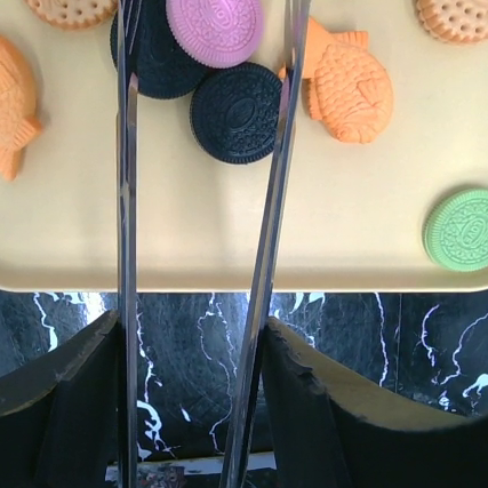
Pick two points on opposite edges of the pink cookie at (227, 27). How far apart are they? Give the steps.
Real size ≈ 4.1 cm
Opposite edges: (169, 27), (262, 27)
Size in the image = 262 - 169 = 93 px
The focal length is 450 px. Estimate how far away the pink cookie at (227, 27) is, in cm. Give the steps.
Depth = focal length × real size / size in the image = 450 × 4.1 / 93 = 19.8 cm
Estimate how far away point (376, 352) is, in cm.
26.5
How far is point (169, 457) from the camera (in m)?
0.28
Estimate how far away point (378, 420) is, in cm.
6.3
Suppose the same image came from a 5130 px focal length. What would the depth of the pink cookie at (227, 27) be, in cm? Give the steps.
Depth = focal length × real size / size in the image = 5130 × 4.1 / 93 = 226.2 cm
